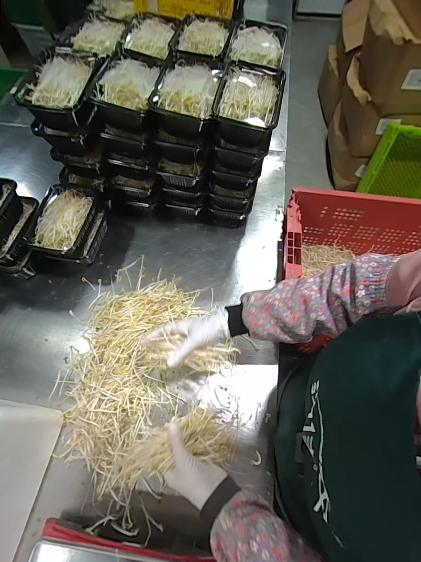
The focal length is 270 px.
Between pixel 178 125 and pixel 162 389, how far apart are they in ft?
1.708

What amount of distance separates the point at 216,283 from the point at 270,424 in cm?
33.3

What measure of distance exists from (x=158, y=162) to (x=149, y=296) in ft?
1.000

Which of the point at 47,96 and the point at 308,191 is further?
the point at 308,191

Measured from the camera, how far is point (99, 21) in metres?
0.624

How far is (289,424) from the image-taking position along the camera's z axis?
0.430 m

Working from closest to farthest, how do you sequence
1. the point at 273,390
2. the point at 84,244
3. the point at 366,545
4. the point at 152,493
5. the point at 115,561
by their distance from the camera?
the point at 366,545
the point at 115,561
the point at 152,493
the point at 273,390
the point at 84,244

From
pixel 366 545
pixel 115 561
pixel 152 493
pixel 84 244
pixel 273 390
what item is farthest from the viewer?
pixel 84 244

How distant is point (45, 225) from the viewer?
23.80 inches

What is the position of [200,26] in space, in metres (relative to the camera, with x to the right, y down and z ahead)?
(-0.023, -0.563, 0.591)

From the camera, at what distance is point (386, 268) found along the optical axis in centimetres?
34.2

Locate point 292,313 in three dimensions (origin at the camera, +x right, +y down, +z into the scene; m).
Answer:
(0.130, 0.051, 0.423)

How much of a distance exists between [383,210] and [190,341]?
0.646 m

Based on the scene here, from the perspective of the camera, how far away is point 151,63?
536 millimetres

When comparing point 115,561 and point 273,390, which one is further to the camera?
point 273,390

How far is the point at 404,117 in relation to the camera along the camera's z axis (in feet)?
4.571

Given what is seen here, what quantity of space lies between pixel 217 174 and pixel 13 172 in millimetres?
747

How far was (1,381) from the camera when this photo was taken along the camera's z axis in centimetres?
57.4

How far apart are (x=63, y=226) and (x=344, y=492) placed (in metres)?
0.657

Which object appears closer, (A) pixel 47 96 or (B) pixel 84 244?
(A) pixel 47 96

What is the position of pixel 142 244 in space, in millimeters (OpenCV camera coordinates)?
(-186, -100, 729)

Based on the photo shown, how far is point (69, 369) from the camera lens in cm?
57.7

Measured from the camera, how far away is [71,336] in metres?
0.610
